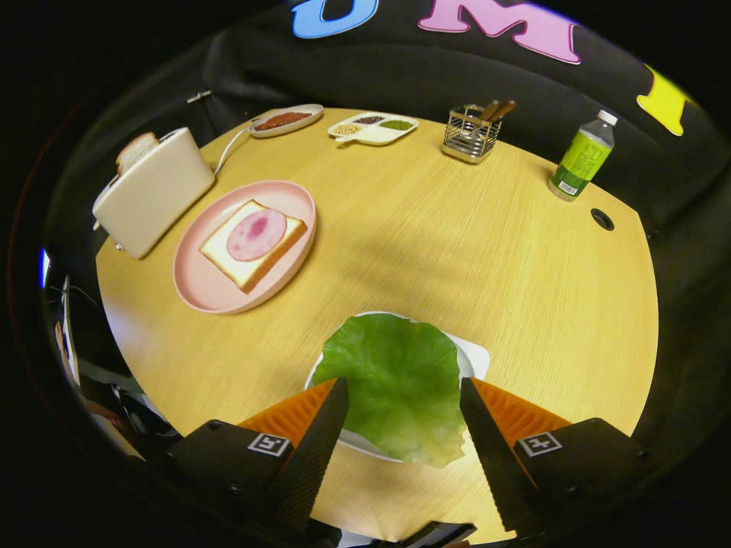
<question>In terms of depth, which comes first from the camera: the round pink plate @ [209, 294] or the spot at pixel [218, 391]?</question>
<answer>spot at pixel [218, 391]</answer>
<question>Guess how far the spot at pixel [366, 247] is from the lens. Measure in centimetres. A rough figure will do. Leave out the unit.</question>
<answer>28</answer>
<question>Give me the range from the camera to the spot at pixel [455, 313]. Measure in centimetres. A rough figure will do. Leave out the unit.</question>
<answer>22</answer>
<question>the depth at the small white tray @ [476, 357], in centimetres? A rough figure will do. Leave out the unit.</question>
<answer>19</answer>
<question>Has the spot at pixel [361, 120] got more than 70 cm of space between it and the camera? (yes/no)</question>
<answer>no</answer>
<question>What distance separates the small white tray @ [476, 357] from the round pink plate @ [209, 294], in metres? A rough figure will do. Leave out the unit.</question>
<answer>0.29</answer>
